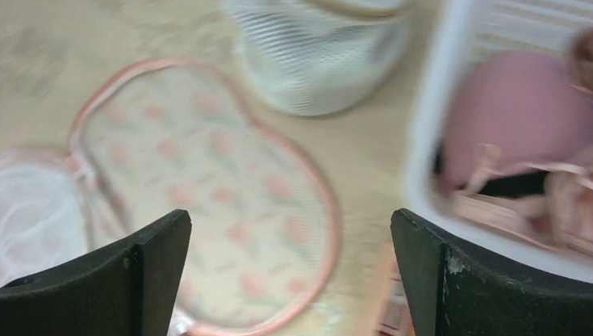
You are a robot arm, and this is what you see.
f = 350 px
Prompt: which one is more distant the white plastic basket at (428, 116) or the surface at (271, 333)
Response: My answer is the surface at (271, 333).

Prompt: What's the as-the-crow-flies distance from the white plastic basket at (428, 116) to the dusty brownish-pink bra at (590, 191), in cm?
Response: Straight line: 14.1 cm.

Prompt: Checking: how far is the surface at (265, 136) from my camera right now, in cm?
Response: Approximately 36.2 cm.

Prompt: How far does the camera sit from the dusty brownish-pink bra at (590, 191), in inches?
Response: Somewhere near 10.3 in.

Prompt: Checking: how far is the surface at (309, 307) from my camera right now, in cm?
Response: Roughly 33.1 cm from the viewpoint.

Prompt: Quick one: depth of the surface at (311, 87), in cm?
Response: About 30.7 cm from the camera.

